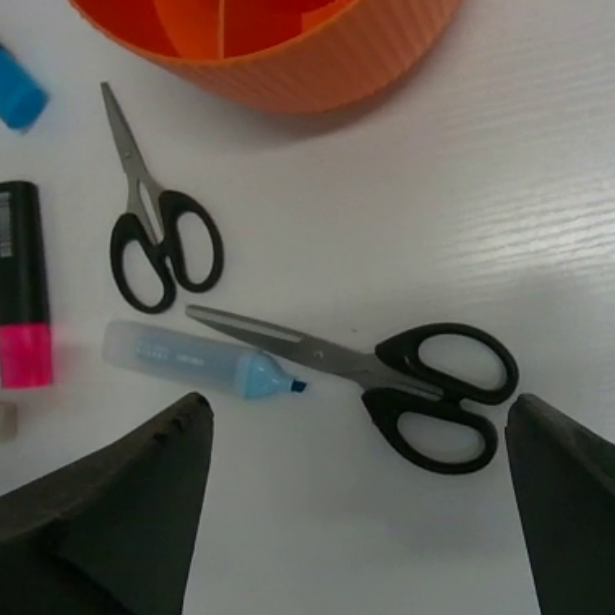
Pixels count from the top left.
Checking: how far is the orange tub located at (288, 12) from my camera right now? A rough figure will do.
That's 246 millimeters.
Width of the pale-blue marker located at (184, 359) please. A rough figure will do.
Probably around 21 millimeters.
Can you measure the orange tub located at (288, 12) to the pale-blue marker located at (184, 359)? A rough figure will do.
It comes to 157 millimeters.
